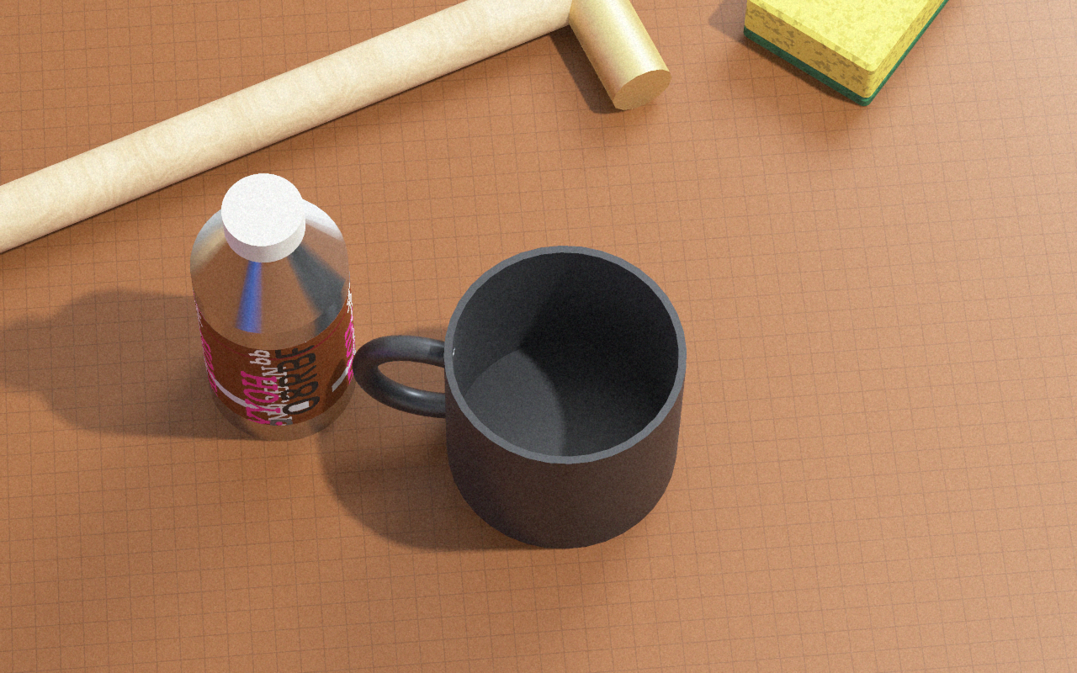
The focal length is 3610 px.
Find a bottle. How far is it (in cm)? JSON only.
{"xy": [274, 310], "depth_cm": 133.4}
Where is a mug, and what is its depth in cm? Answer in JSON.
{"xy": [551, 391], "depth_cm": 143.1}
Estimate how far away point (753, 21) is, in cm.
149.4
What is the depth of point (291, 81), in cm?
146.8
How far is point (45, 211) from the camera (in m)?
1.445
